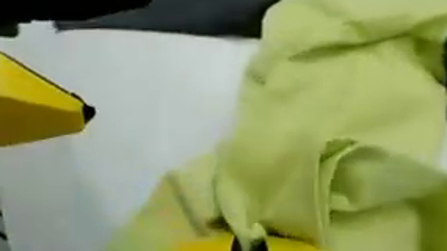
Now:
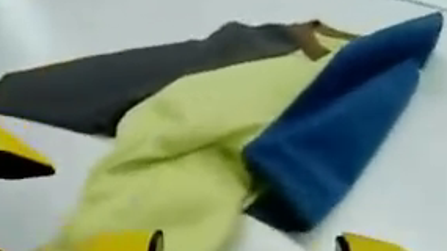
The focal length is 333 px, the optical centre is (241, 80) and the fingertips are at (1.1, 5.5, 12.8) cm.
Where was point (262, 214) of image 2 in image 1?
out of view
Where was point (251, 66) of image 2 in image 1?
out of view
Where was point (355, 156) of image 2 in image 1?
out of view
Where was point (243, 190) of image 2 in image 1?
[443, 87]
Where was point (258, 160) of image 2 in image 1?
out of view
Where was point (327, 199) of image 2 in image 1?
out of view
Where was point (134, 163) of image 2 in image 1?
[323, 49]
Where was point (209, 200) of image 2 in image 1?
[421, 92]
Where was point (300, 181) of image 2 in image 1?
out of view
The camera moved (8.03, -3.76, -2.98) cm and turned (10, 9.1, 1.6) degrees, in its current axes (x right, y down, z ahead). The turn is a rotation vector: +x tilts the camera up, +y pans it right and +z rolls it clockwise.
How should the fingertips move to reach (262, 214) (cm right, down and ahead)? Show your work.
Same point in image 1: out of view, so can't triangulate
Depth by eye: about 19.2 cm
Right of the camera: about 1.3 cm
Down from the camera: about 8.1 cm
From the fingertips = (right, down, depth) - fingertips = (1.3, 8.1, 19.2) - (1.1, 5.5, 12.8) = (0.2, 2.6, 6.4) cm
Between the fingers? no
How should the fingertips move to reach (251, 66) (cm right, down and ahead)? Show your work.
Same point in image 1: out of view, so can't triangulate
Depth by eye: about 29.7 cm
Right of the camera = (x - centre x) * depth / focal length = (251 - 241) * 29.7 / 333 = 0.9 cm
Down from the camera = (y - centre y) * depth / focal length = (66 - 80) * 29.7 / 333 = -1.2 cm
From the fingertips = (right, down, depth) - fingertips = (0.9, -1.2, 29.7) - (1.1, 5.5, 12.8) = (-0.2, -6.7, 16.9) cm
Between the fingers? no
